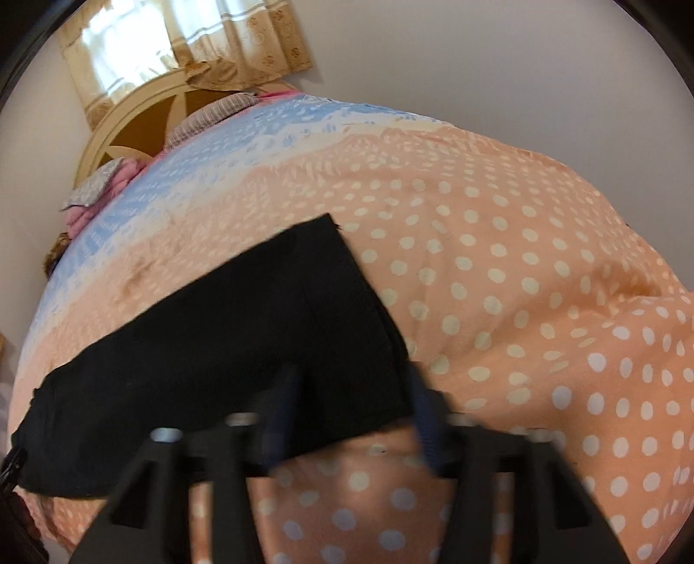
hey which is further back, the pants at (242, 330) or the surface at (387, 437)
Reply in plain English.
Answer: The pants at (242, 330) sits farther back.
